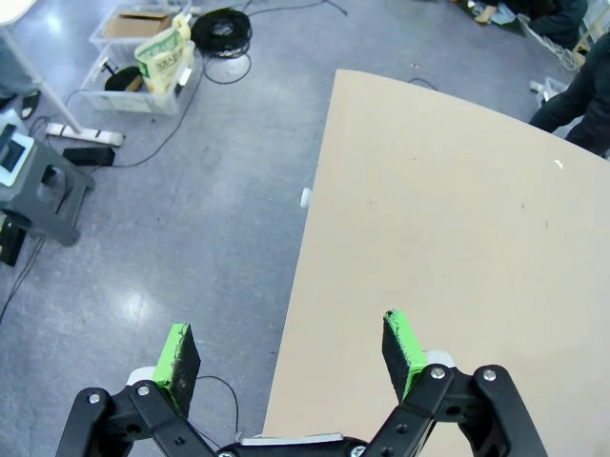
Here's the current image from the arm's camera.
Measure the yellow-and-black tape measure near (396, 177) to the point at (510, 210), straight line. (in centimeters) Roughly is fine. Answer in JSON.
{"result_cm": null}
how far away is the point at (281, 81) from the tan table near (448, 219)
(in centimeters) Roughly is fine. Answer in JSON.
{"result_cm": 142}
